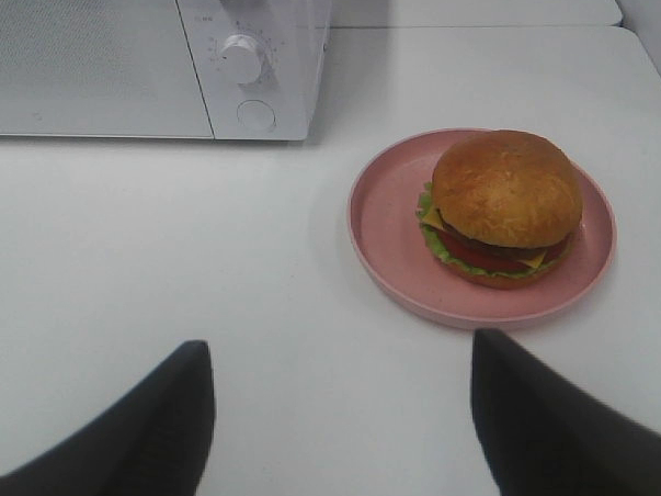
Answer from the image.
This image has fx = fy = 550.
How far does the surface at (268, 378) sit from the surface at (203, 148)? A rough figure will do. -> around 267mm
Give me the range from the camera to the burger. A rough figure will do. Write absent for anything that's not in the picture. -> around 361mm
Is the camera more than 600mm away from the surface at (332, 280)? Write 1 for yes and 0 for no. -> 0
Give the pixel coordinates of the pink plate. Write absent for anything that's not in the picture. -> (388, 221)
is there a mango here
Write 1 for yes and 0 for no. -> 0
